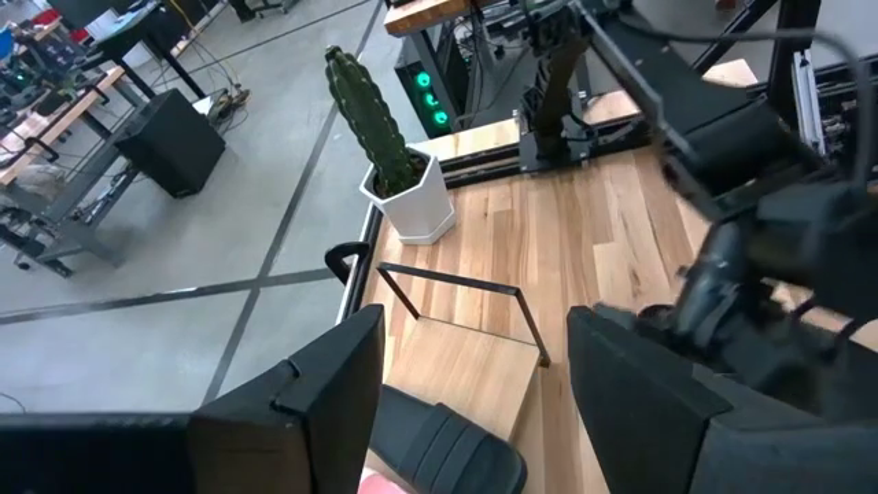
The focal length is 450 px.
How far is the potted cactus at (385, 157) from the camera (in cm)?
78.0
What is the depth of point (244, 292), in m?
2.425
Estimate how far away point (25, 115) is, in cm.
283.4
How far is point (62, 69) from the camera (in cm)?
313.6
